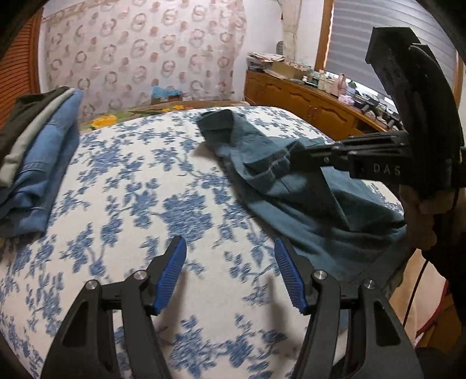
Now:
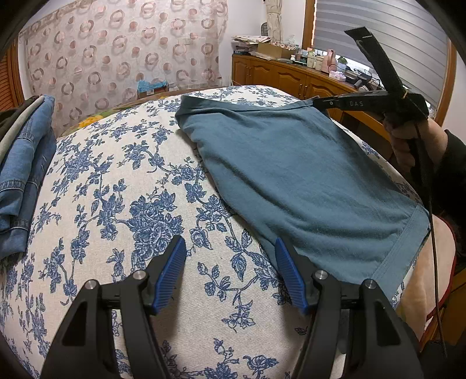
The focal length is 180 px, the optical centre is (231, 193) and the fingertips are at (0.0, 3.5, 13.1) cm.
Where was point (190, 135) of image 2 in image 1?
[215, 149]
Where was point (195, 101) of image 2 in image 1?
[221, 119]
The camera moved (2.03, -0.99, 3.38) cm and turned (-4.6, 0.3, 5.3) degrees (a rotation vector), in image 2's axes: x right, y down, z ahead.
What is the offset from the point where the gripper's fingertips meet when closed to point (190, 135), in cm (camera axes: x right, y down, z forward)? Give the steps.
Match in image 1: (215, 149)
Lens distortion: too large to triangulate
Depth by eye ≈ 19.5 cm
Right of the camera ≈ -4.8 cm
Down from the camera ≈ -6.7 cm
Offset = (right, down, depth) − fingertips = (-4.8, -6.7, 19.5) − (0.0, 3.5, 13.1) = (-4.8, -10.2, 6.4) cm
Between the fingers? no
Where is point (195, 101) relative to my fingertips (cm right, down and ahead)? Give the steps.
Match in image 1: (221, 119)
Lens distortion: too large to triangulate
Depth by eye ≈ 20.6 cm
Right of the camera ≈ -4.6 cm
Down from the camera ≈ -11.8 cm
Offset = (right, down, depth) − fingertips = (-4.6, -11.8, 20.6) − (0.0, 3.5, 13.1) = (-4.6, -15.3, 7.5) cm
Between the fingers? no
